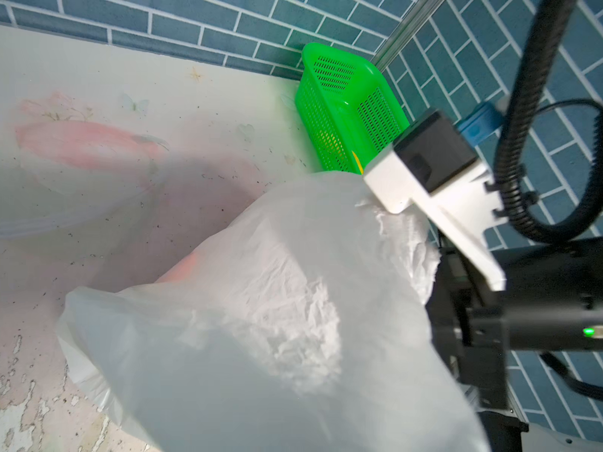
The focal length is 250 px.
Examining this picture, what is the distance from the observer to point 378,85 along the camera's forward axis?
27.73 inches

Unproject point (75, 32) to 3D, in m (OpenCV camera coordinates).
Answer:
(-0.373, -0.299, 0.401)

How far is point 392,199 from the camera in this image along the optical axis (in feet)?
0.377

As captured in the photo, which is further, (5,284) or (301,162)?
(301,162)

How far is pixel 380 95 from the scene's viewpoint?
2.307 feet

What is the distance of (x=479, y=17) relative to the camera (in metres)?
0.623

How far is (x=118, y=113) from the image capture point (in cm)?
37.5

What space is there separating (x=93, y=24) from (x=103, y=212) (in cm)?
31.8

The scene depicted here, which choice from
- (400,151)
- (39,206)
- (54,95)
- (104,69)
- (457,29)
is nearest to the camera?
(400,151)

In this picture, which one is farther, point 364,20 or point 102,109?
point 364,20

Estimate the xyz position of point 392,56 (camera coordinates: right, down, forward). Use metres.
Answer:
(0.239, -0.425, 0.760)

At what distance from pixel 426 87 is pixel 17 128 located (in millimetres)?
818

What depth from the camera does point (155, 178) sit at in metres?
0.367

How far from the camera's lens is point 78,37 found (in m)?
0.402

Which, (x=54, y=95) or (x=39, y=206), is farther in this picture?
(x=54, y=95)

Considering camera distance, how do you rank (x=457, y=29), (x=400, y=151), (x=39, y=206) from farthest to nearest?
(x=457, y=29) → (x=39, y=206) → (x=400, y=151)

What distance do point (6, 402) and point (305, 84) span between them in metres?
0.647

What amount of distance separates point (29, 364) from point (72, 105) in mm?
324

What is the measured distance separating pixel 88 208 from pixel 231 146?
251 millimetres

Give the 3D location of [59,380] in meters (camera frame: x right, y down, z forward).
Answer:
(-0.254, 0.151, 0.225)

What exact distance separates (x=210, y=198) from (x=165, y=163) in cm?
8.6

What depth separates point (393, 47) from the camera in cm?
74.5

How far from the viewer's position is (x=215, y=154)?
445mm
